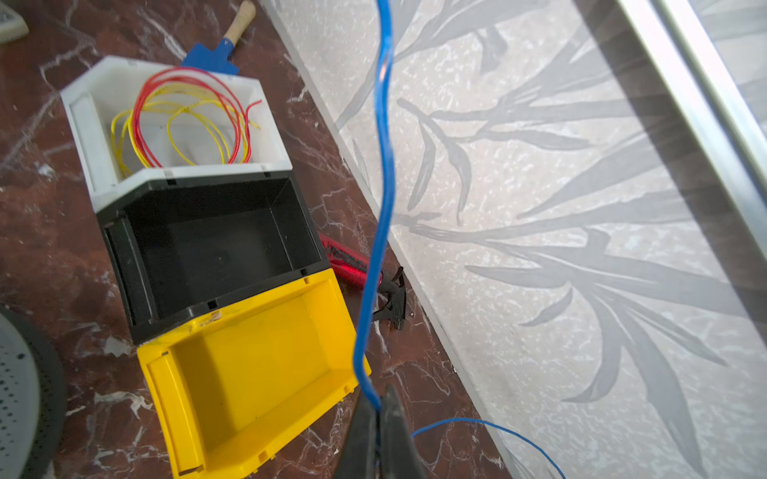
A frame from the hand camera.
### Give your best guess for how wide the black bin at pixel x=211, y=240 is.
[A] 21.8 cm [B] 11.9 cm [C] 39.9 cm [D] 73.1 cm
[B]

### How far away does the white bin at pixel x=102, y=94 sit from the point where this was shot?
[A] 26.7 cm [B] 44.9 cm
[A]

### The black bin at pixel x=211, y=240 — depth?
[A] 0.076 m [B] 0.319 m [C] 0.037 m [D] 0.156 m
[B]

